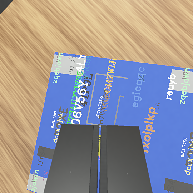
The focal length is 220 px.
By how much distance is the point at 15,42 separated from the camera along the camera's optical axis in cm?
28.4

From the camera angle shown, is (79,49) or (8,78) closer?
(79,49)

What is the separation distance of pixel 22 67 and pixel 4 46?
0.042 metres

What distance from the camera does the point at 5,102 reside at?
0.277 meters

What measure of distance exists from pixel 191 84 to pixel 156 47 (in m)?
0.063

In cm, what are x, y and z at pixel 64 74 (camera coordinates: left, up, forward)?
(3.4, 2.3, 22.9)

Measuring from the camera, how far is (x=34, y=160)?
0.227 metres

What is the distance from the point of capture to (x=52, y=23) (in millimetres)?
273

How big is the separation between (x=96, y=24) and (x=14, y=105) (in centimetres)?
14.3

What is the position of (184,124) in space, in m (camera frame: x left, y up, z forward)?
(-0.080, -0.025, 0.194)

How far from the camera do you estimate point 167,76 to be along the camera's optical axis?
0.203 meters

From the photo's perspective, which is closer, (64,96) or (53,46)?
(64,96)

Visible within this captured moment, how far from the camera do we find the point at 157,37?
0.782 feet

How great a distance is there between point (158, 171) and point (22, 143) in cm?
16.3

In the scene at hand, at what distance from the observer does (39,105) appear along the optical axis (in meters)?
0.265

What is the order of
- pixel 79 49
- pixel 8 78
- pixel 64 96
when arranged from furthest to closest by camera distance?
pixel 8 78
pixel 79 49
pixel 64 96

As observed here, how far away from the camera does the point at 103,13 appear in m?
0.258
